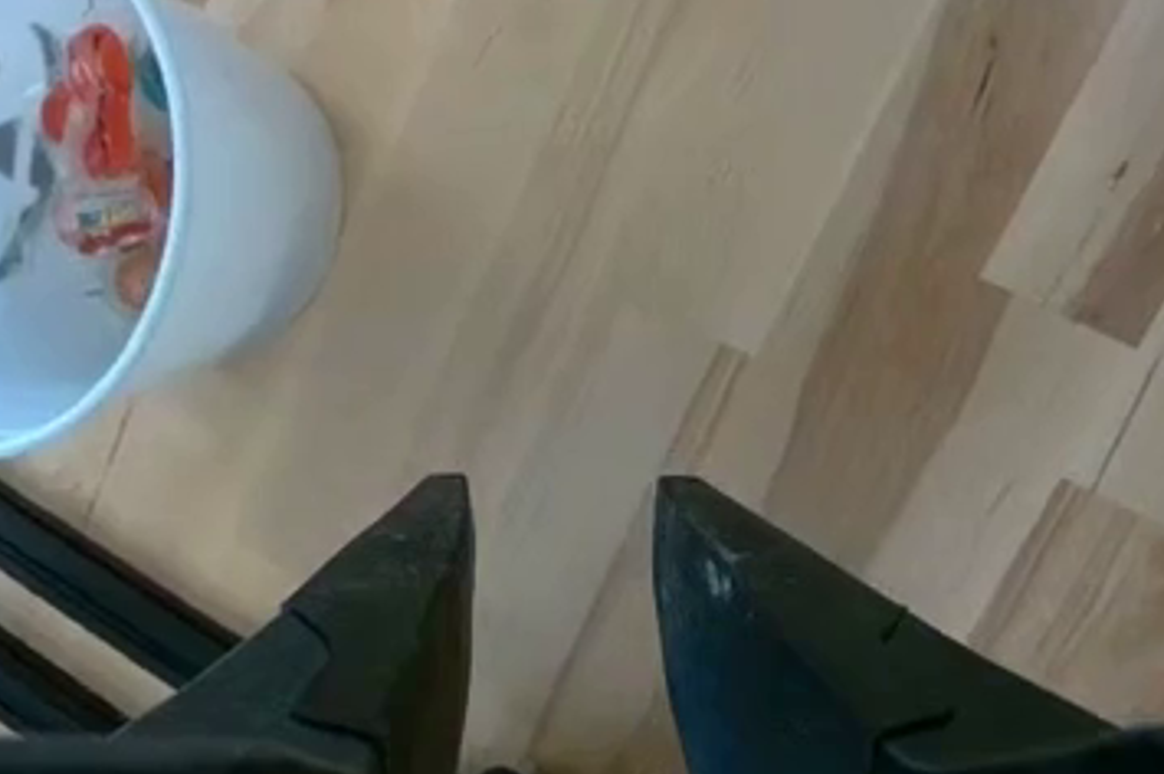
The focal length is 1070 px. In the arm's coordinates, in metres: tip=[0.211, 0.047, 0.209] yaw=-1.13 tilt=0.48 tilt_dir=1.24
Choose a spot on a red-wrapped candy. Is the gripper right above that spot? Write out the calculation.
Red-wrapped candy: at (93, 162)
Going straight down, the gripper lands at: (771, 395)
Gap right in the image ≈ -0.196 m
Gap up in the image ≈ 0.070 m
Image right, in the arm's axes = (cos(yaw), sin(yaw)) = (cos(-1.13), sin(-1.13)) = (0.427, -0.904)
Image up, in the arm's axes = (-sin(yaw), cos(yaw)) = (0.904, 0.427)
Move = gap right × image right + gap up × image up = -0.196 × (0.427, -0.904) + 0.070 × (0.904, 0.427) = (-0.020, 0.207) m
Goal = tip + move = (0.211, 0.047) + (-0.020, 0.207) = (0.191, 0.254) m
Length of the move = √((-0.020)² + 0.207²) = 0.208 m
Lined up (within 0.02 m)? 0.208 ≥ 0.02, so no
